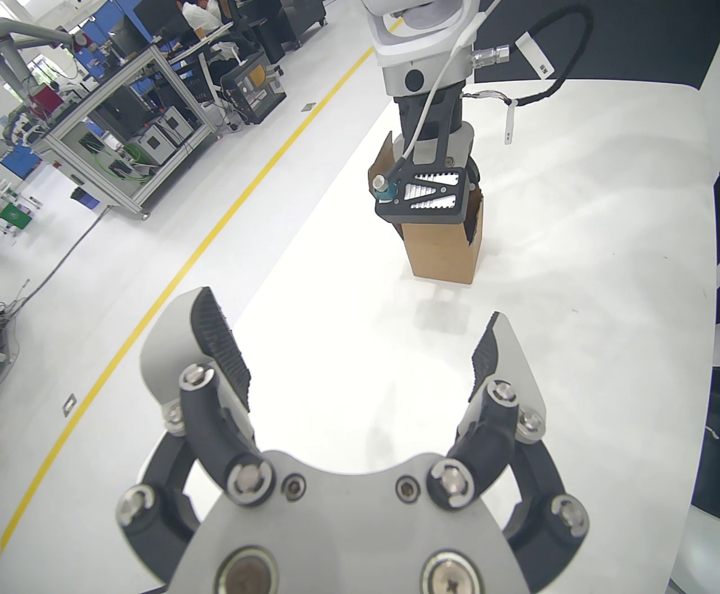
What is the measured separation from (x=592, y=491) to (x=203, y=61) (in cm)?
346.1

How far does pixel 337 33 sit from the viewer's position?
311.4 cm

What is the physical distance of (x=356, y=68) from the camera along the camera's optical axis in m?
2.389

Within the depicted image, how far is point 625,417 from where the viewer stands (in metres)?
0.240

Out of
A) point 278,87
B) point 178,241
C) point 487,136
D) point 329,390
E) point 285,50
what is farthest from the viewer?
point 285,50

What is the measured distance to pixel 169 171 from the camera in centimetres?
239.5

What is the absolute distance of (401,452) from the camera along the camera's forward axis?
0.300m

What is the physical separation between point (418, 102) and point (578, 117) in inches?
16.71

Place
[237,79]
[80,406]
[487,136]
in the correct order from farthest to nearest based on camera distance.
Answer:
[237,79]
[80,406]
[487,136]

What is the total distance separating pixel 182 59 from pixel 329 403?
3.199 m

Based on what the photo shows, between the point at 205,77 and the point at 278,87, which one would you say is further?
the point at 278,87

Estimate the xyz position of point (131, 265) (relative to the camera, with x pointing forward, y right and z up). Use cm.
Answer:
(210.8, -178.0, 28.1)

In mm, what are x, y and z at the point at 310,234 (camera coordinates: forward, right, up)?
(526, -79, 128)

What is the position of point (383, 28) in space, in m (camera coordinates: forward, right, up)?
(0.199, 0.025, 0.214)

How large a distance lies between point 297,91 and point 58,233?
3.671 m

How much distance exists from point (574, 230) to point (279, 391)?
46.5 centimetres

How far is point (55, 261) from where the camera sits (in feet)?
9.319

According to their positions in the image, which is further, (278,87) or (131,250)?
(278,87)

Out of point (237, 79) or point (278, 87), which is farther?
point (278, 87)

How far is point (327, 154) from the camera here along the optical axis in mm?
1849

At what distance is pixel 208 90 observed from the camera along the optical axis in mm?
2494

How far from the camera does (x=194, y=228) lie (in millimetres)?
2010

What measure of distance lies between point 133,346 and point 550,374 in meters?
2.074
